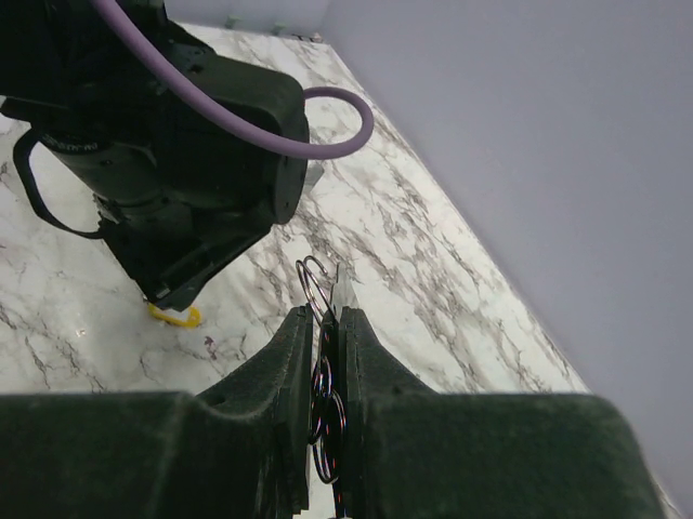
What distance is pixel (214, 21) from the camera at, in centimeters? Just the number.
75.4
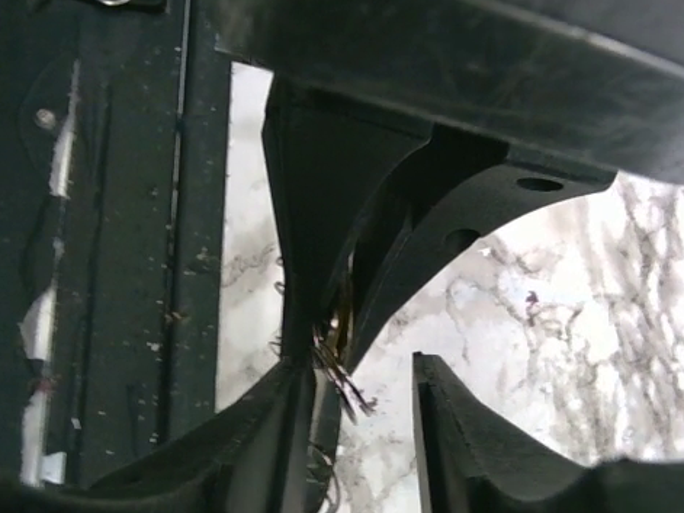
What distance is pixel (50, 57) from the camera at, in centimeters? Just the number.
37.7
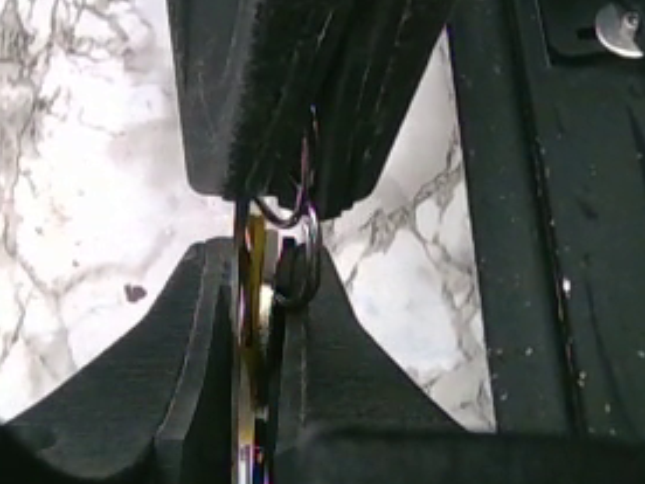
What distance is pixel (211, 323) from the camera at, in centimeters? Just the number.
10.5
